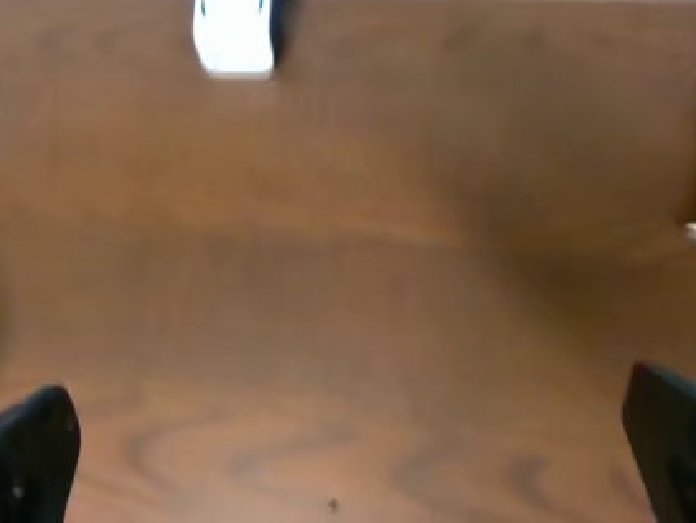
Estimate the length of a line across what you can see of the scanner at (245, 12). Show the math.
Actual size ≈ 9.5 cm
Opposite edges: (193, 12), (276, 12)
Size in the image = 276 - 193 = 83 px
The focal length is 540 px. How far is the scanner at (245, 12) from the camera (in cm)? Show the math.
Distance from the camera = focal length · actual size / size in the image = 540 · 9.5 / 83 = 61.8 cm
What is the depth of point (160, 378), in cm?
49.0
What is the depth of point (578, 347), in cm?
46.5
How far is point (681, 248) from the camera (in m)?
0.494
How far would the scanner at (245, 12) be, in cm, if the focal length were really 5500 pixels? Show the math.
Distance from the camera = focal length · actual size / size in the image = 5500 · 9.5 / 83 = 629.5 cm
